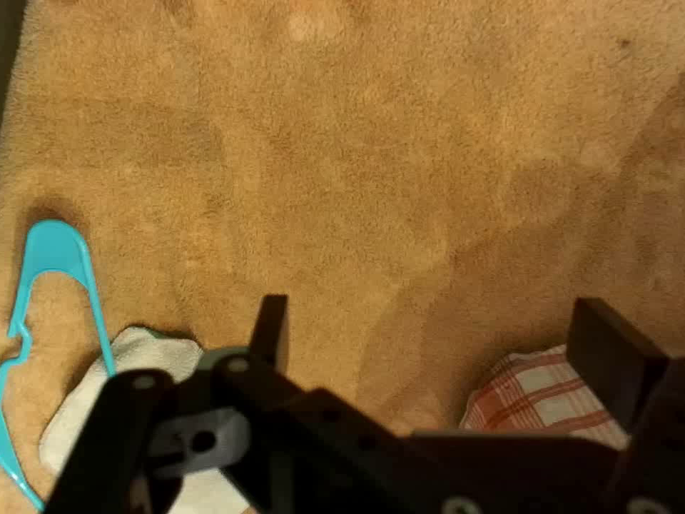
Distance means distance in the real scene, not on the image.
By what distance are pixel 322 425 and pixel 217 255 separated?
0.33 m

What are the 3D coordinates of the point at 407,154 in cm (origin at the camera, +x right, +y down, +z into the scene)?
(4.7, -7.5, 38.5)

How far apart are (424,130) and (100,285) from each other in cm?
27.0

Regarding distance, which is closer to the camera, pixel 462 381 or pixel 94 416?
pixel 94 416

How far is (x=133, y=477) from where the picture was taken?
3.22 inches

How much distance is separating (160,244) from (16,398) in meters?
0.19

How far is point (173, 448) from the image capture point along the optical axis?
0.362ft

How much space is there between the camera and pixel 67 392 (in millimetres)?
427

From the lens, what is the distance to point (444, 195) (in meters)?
0.40

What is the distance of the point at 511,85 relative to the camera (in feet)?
1.23

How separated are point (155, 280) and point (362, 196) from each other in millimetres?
172

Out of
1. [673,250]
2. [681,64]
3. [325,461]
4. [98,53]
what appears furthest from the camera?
[673,250]

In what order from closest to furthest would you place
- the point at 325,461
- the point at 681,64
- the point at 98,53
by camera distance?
the point at 325,461
the point at 98,53
the point at 681,64

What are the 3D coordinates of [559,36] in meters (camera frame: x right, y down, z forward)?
(0.149, -0.152, 0.365)

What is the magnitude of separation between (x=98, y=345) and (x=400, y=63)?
0.31m

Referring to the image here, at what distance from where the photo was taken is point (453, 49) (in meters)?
0.36

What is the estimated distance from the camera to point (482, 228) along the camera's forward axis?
415mm

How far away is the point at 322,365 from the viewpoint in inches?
17.58

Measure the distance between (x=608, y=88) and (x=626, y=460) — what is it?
0.37 metres

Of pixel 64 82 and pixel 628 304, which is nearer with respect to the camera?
pixel 64 82

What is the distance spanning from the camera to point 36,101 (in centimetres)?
34.6

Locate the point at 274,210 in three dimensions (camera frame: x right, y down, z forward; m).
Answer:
(-0.051, -0.034, 0.391)

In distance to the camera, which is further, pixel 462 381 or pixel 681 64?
pixel 462 381
